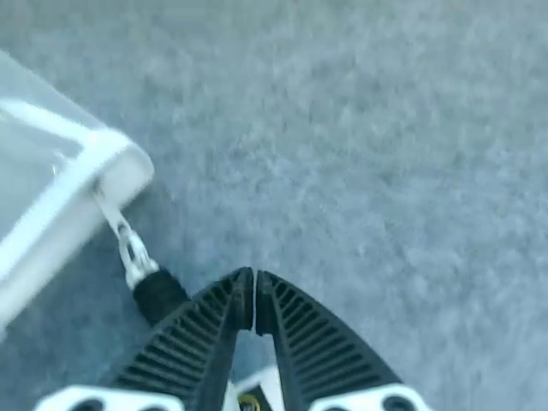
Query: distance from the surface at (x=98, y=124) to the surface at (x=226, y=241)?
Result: Roughly 85 mm in a straight line.
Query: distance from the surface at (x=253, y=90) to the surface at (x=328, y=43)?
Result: Roughly 42 mm in a straight line.
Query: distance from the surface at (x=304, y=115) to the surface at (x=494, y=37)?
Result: Roughly 92 mm in a straight line.
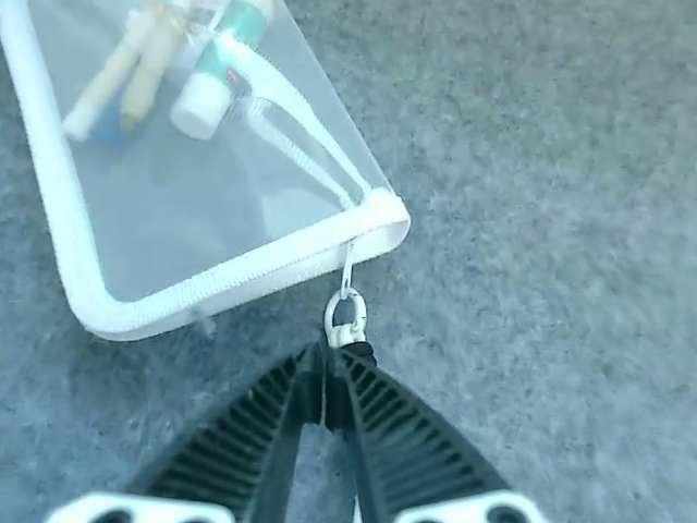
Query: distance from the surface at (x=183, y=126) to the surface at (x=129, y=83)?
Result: Roughly 33 mm in a straight line.
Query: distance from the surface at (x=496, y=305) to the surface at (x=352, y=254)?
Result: Roughly 66 mm in a straight line.
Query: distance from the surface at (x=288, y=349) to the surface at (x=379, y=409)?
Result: Roughly 93 mm in a straight line.
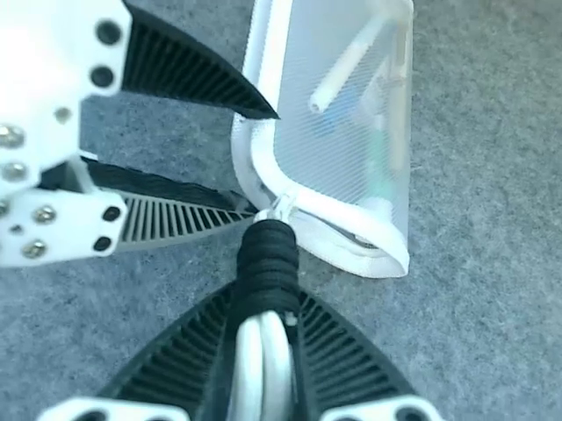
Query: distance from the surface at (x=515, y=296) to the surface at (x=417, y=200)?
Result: Roughly 79 mm in a straight line.
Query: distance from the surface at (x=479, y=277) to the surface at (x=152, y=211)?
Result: Roughly 191 mm in a straight line.
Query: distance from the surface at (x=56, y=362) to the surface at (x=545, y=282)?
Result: Roughly 274 mm in a straight line.
